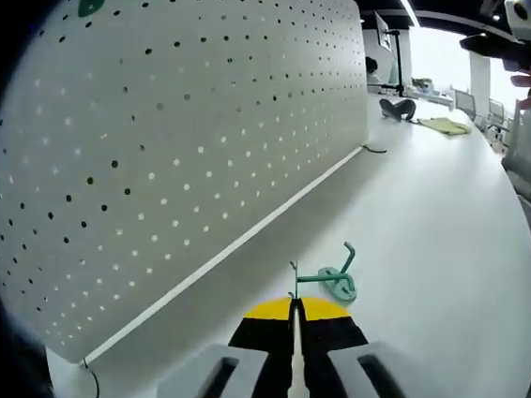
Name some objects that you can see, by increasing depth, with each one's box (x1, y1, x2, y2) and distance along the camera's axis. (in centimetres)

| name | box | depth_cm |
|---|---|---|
| green cloth | [418, 118, 471, 136] | 56.9 |
| black object | [379, 98, 417, 121] | 66.5 |

